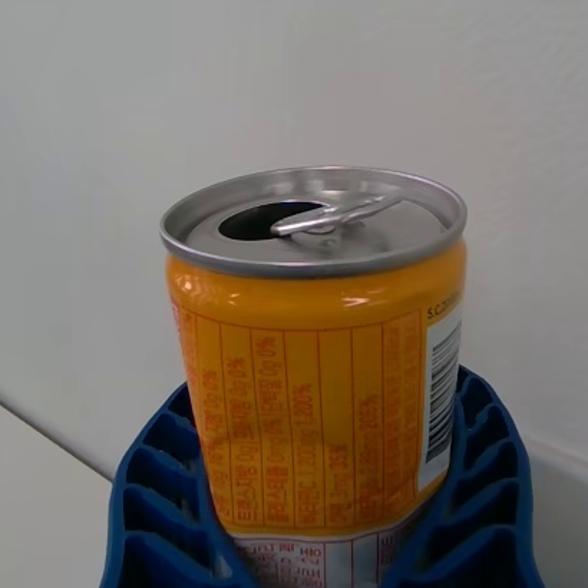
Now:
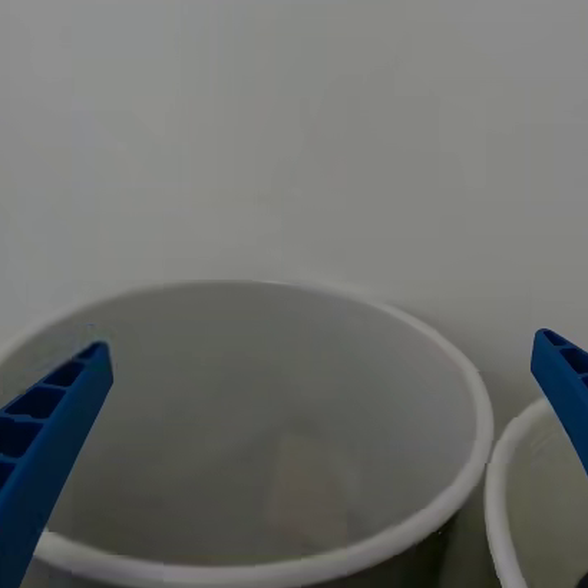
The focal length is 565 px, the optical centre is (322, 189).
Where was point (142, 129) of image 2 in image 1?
[196, 161]
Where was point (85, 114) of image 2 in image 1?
[113, 134]
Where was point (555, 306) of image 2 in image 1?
out of view
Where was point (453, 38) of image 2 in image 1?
out of view
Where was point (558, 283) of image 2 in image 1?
out of view
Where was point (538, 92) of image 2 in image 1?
out of view
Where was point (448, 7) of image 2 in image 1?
out of view
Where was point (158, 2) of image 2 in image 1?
out of view
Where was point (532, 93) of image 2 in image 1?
out of view
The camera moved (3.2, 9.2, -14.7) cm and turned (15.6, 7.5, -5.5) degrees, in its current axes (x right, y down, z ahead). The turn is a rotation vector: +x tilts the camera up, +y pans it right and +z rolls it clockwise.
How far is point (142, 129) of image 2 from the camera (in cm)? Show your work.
Same point in image 1: (196, 161)
Lens distortion: small
Corrected for the turn = (196, 161) rotated by (-15.6, -7.5, 5.5) degrees = (107, 302)
Disparity in y = 302 - 129 = 173 px
Pixels from centre = 302 - 189 = 113 px
Depth = (focal length * move down - pixels from centre * move ahead) / disparity = (565 * 9.2 - 113 * (-14.7)) / 173 = (5198 - (-1661.1)) / 173 = 6859.1 / 173 = 39.6 cm
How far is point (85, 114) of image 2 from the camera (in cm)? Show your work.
Same point in image 1: (113, 134)
Lens distortion: small
Corrected for the turn = (113, 134) rotated by (-15.6, -7.5, 5.5) degrees = (21, 265)
Disparity in y = 265 - 114 = 151 px
Pixels from centre = 265 - 189 = 76 px
Depth = (focal length * move down - pixels from centre * move ahead) / disparity = (565 * 9.2 - 76 * (-14.7)) / 151 = (5198 - (-1117.2)) / 151 = 6315.2 / 151 = 41.8 cm
